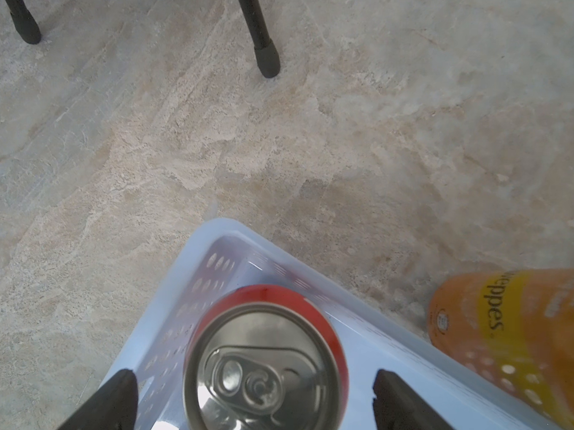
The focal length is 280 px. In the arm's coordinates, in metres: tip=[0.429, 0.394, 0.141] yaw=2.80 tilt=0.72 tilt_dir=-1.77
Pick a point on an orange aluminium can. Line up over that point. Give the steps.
Orange aluminium can: at (563, 335)
Spot straight below the gripper: (257, 380)
Gap right in the picture: about 0.109 m
Gap up in the picture: about 0.015 m
Picture right, in the arm's axes = (cos(yaw), sin(yaw)) = (cos(2.80), sin(2.80)) = (-0.942, 0.335)
Picture up, in the arm's axes = (-sin(yaw), cos(yaw)) = (-0.335, -0.942)
Move = gap right * picture right + gap up * picture up = 0.109 * (-0.942, 0.335) + 0.015 * (-0.335, -0.942) = (-0.108, 0.022) m
Goal = tip + move = (0.429, 0.394) + (-0.108, 0.022) = (0.321, 0.416) m
Length of the move = sqrt((-0.108)^2 + 0.022^2) = 0.110 m
Lined up to begin with (within 0.02 m)? 0.110 >= 0.02, so no
